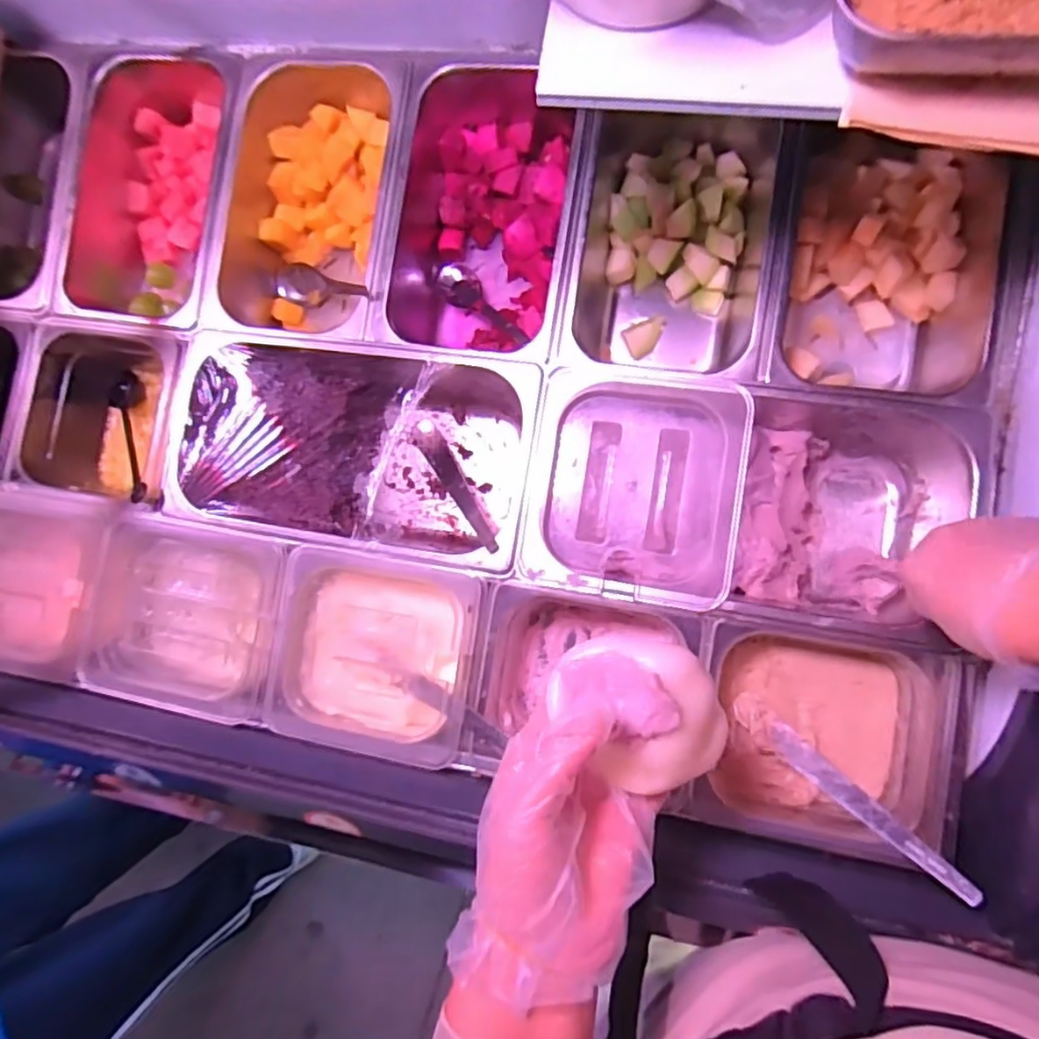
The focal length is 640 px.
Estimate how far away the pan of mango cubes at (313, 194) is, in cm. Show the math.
Opposite edges: (322, 65), (286, 330)
True span ≈ 25.2 cm
Span in the image = √((322 − 286)² + (330 − 65)²) = 267 px
Distance = focal length × true span / span in the image = 640 × 25.2 / 267 = 60.4 cm
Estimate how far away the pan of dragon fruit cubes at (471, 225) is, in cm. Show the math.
Opposite edges: (504, 68), (459, 349)
True span ≈ 25.7 cm
Span in the image = √((504 − 459)² + (349 − 68)²) = 285 px
Distance = focal length × true span / span in the image = 640 × 25.7 / 285 = 57.7 cm
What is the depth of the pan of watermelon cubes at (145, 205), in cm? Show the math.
Opposite edges: (163, 60), (124, 313)
True span ≈ 25.4 cm
Span in the image = √((163 − 124)² + (313 − 60)²) = 256 px
Distance = focal length × true span / span in the image = 640 × 25.4 / 256 = 63.5 cm
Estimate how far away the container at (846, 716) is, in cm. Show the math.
Opposite edges: (671, 809), (953, 857)
True span ≈ 22.1 cm
Span in the image = √((953 − 671)² + (857 − 809)²) = 286 px
Distance = focal length × true span / span in the image = 640 × 22.1 / 286 = 49.5 cm
